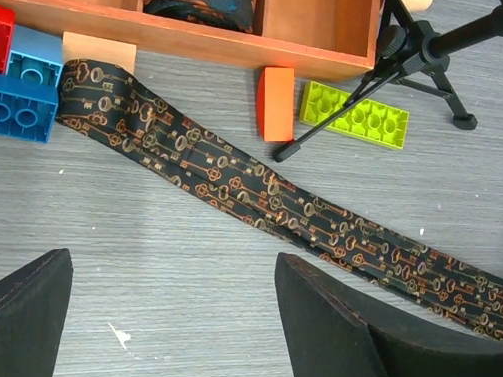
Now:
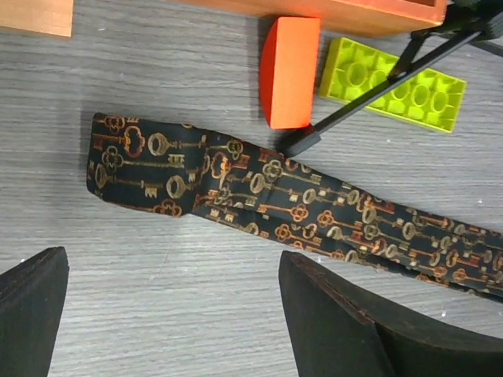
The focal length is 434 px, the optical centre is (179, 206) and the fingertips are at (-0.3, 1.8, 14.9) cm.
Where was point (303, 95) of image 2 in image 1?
[286, 119]
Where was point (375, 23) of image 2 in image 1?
[331, 70]
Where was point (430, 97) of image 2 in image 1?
[382, 122]
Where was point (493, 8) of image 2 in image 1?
[404, 57]
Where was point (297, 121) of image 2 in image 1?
[283, 136]
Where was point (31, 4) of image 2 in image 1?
[110, 60]
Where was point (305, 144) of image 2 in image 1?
[289, 152]
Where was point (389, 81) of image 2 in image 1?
[343, 107]
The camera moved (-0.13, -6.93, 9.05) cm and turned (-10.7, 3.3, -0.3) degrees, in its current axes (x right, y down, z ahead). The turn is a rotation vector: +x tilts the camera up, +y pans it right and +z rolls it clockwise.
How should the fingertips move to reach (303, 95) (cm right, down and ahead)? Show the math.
Same point in image 1: (286, 119)
Lens distortion: small
Without the rotation = (286, 119) rotated by (10.7, -3.3, 0.3) degrees = (266, 33)
Parallax in y = 33 - 95 = -62 px
Pixels from centre = 33 - 206 = -173 px
Depth = (focal length * move down - pixels from centre * move ahead) / parallax = (434 * (-6.93) - (-173) * 9.05) / (-62) = (-3007.62 - (-1565.65)) / (-62) = -1441.97 / (-62) = 23.3 cm
Right of the camera = (x - centre x) * depth / focal length = (303 - 179) * 23.3 / 434 = 6.7 cm
Down from the camera = (y - centre y) * depth / focal length = (95 - 206) * 23.3 / 434 = -6.0 cm
Offset = (right, down, depth) - fingertips = (6.7, -6.0, 23.3) - (-0.3, 1.8, 14.9) = (7.0, -7.8, 8.4) cm
If I closed now, would that point be between the fingertips? no
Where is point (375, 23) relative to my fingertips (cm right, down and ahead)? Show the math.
Same point in image 1: (331, 70)
Lens distortion: small
Without the rotation = (331, 70) rotated by (10.7, -3.3, 0.3) degrees = (315, -21)
Parallax in x = 315 - 375 = -60 px
Pixels from centre = 315 - 179 = 136 px
Depth = (focal length * move right - pixels from centre * move ahead) / parallax = (434 * (-0.13) - 136 * 9.05) / (-60) = (-56.42 - 1230.8) / (-60) = -1287.22 / (-60) = 21.5 cm
Right of the camera ~ 9.8 cm
Down from the camera ~ -9.2 cm
Offset = (right, down, depth) - fingertips = (9.8, -9.2, 21.5) - (-0.3, 1.8, 14.9) = (10.1, -11.0, 6.6) cm
If I closed now, would that point be between the fingertips? no
